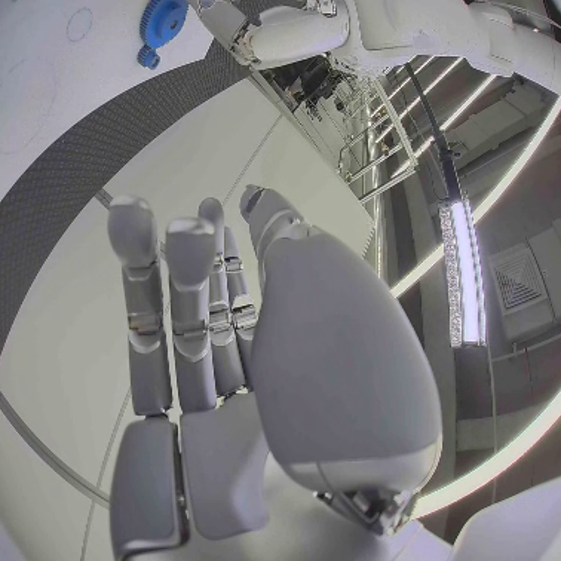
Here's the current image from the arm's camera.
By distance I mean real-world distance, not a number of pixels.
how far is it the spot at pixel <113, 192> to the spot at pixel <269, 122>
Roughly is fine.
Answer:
about 85 cm
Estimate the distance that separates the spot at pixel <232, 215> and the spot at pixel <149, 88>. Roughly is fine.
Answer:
about 76 cm
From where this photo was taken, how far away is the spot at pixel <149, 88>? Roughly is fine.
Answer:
about 19 cm
